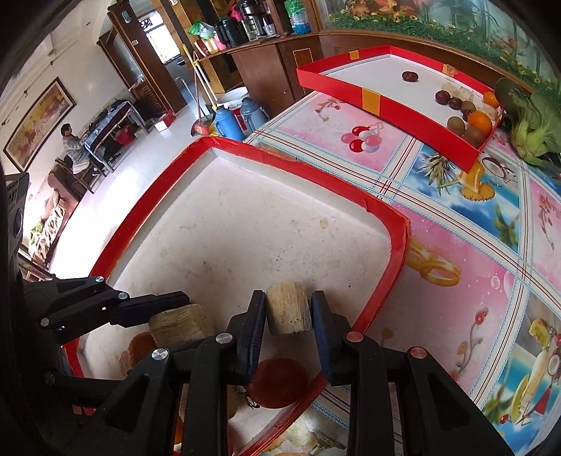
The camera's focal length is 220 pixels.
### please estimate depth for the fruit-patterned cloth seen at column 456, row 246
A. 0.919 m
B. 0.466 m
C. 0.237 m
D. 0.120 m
D

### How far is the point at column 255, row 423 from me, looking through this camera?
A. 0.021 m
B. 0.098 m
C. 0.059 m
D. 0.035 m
B

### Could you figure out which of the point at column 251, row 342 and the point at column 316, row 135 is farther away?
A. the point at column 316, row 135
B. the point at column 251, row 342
A

